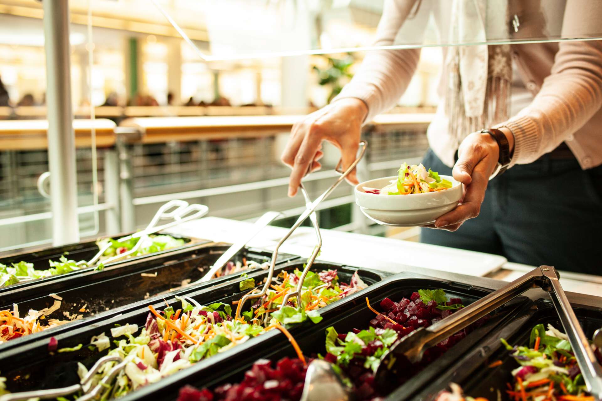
depth to the white ceramic bowl (centimeters) = 83.2
real distance the wristwatch seen at <503, 150> to the second metal tongs seen at <295, 226> (centimeters) = 30.7
Euclidean distance pixel <578, 27> to the white ceramic bowl seen at <406, 203> (centimeters) = 28.9
the wristwatch or pixel <398, 205> farther away = wristwatch
farther from viewpoint pixel <578, 27> vs pixel <592, 262> = pixel <592, 262>
the second metal tongs seen at <295, 226> z distance from camera (centimeters) = 89.0
camera-to-pixel <583, 16> distance (centimeters) = 85.0
